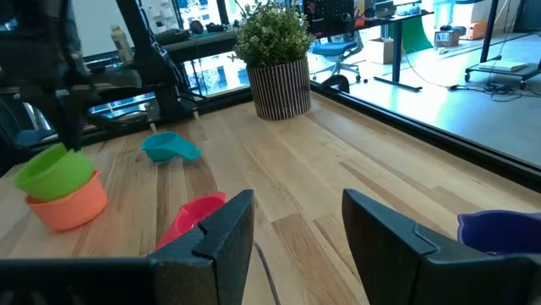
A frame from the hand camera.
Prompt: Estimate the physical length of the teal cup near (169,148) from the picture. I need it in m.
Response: It's 0.101 meters long.

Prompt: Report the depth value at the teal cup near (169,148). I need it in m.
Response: Roughly 0.483 meters from the viewpoint.

